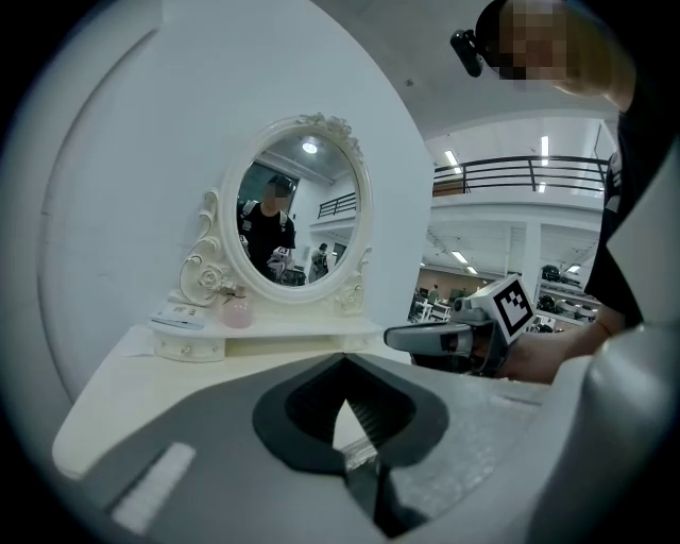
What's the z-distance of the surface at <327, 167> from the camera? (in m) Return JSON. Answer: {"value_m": 0.552}
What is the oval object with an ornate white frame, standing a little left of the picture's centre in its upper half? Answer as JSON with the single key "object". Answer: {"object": "mirror"}
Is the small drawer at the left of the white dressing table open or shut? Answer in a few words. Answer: It is shut
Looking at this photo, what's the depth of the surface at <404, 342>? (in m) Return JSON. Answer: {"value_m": 0.169}
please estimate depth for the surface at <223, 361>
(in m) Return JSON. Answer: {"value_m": 0.321}
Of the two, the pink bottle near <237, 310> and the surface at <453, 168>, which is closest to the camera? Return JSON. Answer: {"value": "pink bottle near <237, 310>"}
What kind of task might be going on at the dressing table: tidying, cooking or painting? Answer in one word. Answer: Tidying
